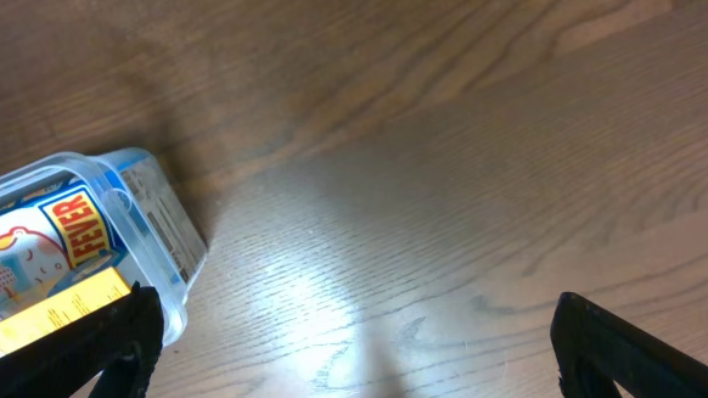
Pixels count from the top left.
The gripper's remaining advance to be level with the yellow box @ [101, 289] is 12 cm.
The side-to-side move that centers the gripper on the yellow box @ [101, 289] is 16 cm left.
Aligning the TCP with the container @ [158, 253] requires a shift to the left.
Along the tool axis, the container @ [158, 253] sits beyond the tool tip by 15 cm.
